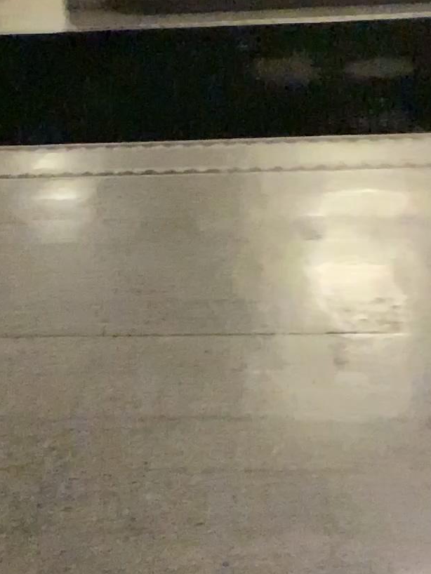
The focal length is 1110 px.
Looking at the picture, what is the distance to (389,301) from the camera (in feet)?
10.1

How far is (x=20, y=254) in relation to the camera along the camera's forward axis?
3518mm

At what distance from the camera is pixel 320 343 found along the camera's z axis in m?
2.91

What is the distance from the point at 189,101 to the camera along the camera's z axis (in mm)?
4826

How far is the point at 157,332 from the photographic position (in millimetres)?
3015

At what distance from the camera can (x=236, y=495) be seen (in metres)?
2.37

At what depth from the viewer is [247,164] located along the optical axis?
163 inches

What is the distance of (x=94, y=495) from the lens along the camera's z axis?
240 centimetres
